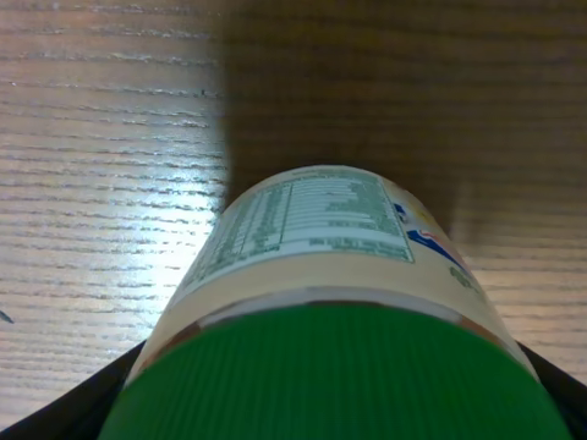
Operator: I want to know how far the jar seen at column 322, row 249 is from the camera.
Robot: It's 65 millimeters away.
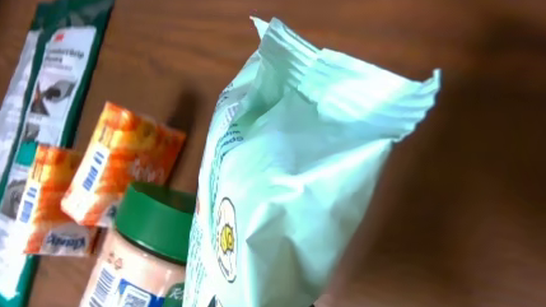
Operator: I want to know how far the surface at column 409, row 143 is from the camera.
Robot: It's 204 millimeters away.
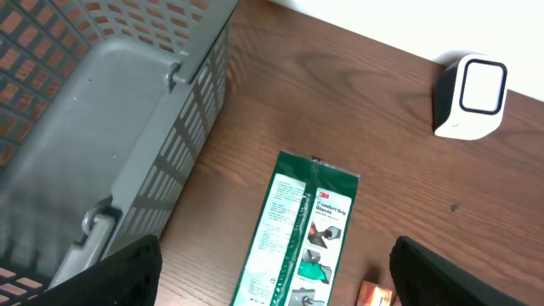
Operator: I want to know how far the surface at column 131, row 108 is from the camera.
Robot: It's 434 millimeters away.
